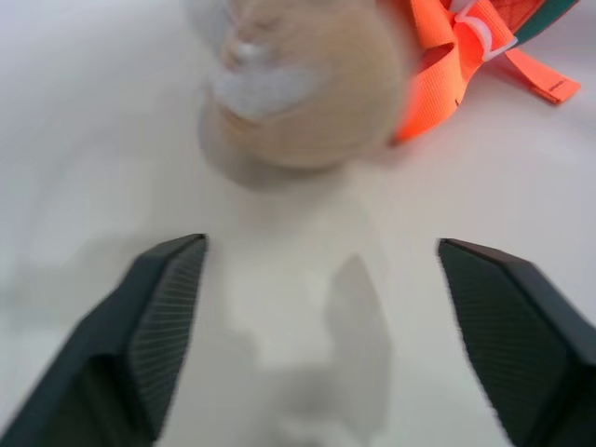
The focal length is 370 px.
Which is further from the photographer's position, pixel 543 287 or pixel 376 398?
pixel 376 398

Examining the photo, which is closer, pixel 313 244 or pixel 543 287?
pixel 543 287

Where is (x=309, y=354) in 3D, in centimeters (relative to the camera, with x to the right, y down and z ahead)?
(0.4, 4.9, 13.7)

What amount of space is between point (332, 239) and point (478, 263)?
0.08 metres

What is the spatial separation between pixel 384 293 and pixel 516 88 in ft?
0.52

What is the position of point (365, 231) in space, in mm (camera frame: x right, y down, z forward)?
(30, 3, 162)

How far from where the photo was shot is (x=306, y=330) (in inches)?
5.59

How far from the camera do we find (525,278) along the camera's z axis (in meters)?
0.07

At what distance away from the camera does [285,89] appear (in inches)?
4.81

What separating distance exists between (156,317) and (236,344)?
2.92 inches

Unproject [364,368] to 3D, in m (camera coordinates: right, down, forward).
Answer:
(0.025, 0.053, 0.135)

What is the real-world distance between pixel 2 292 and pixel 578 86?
310 millimetres

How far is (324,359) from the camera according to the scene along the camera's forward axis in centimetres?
13.6

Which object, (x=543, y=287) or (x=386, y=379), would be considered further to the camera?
(x=386, y=379)

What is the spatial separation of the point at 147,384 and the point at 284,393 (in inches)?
2.99

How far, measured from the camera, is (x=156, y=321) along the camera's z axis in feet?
0.22

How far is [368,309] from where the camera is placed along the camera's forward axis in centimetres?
14.6

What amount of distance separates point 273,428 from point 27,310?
0.11 m

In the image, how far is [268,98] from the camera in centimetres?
12.4

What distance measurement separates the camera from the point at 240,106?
0.13 metres

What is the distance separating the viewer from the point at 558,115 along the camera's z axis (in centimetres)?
20.6
